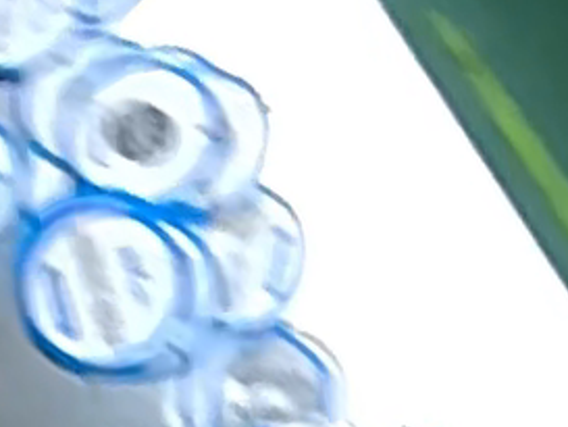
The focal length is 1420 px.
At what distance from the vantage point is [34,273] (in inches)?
16.71

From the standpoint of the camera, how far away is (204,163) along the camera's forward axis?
0.442m

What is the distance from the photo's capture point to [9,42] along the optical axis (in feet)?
1.487

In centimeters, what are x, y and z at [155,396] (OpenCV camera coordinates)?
(-3.8, 5.4, 41.7)

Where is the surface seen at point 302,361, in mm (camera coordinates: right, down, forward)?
(6, 44, 426)

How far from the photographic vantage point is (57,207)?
17.09 inches

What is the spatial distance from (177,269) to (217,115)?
2.08 inches

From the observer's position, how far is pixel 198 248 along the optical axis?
43.2cm

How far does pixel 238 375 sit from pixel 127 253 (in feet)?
0.164

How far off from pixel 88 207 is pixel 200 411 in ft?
0.235

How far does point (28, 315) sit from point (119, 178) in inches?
2.02

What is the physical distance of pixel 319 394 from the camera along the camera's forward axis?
422 millimetres

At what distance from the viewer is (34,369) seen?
42.4 centimetres

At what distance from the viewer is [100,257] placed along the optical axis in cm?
42.7

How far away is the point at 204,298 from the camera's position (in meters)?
0.428

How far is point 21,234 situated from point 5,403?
52 mm

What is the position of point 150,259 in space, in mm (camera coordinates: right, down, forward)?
(-40, 14, 429)

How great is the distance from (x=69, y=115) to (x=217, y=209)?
0.186 feet
